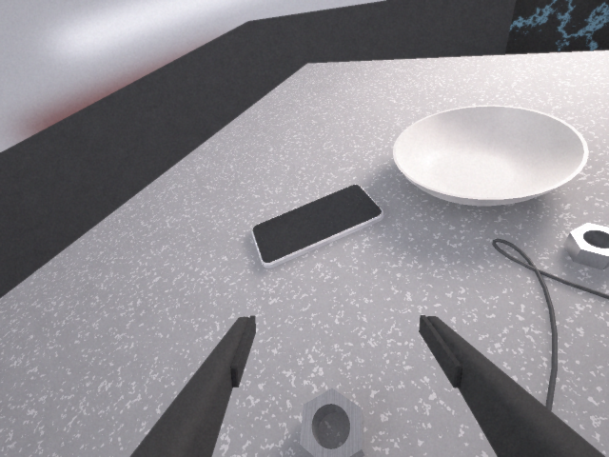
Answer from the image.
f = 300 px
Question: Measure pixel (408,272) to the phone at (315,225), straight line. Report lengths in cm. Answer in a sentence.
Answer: The distance from pixel (408,272) to the phone at (315,225) is 11.4cm.

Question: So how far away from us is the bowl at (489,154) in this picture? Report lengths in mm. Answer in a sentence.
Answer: The distance from the camera to the bowl at (489,154) is 366mm.

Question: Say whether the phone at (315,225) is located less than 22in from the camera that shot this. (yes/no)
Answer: yes

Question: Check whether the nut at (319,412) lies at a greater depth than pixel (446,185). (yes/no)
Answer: no

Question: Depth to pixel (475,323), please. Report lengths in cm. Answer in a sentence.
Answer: The estimated depth of pixel (475,323) from the camera is 23.8cm.

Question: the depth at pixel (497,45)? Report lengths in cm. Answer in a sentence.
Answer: In camera coordinates, pixel (497,45) has a depth of 220.3cm.

